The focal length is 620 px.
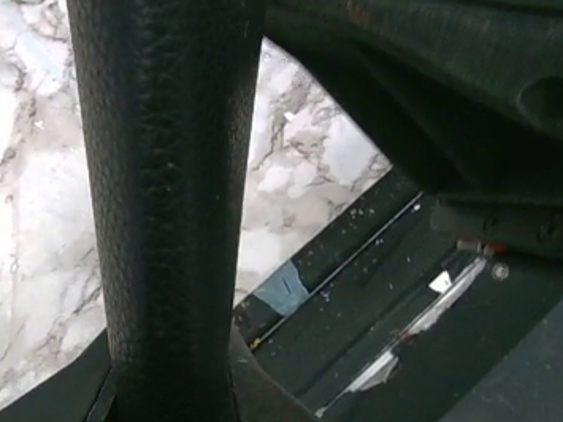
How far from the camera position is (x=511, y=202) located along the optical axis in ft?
0.48

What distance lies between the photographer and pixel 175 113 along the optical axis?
0.07 m

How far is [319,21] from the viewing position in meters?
0.14

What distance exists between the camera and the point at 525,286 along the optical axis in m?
0.46

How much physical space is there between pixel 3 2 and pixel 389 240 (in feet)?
0.99

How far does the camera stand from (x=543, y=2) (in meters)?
0.12

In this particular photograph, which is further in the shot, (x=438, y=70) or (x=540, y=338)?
(x=540, y=338)

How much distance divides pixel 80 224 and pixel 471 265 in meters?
0.27

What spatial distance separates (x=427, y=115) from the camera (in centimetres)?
14.6

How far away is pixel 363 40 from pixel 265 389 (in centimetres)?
7.6

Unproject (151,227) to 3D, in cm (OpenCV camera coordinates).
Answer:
(-1.5, 0.2, 7.1)

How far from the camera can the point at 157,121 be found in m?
0.07

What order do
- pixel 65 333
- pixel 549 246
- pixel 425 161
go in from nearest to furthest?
pixel 549 246 → pixel 425 161 → pixel 65 333

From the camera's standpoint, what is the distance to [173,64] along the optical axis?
0.06m

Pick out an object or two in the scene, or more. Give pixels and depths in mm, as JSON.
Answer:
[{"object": "pouch", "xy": [167, 107], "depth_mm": 65}]

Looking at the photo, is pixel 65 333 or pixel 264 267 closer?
pixel 65 333

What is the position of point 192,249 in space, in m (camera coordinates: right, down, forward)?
(-0.011, 0.005, 0.073)

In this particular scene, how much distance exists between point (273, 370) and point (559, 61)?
0.34 metres
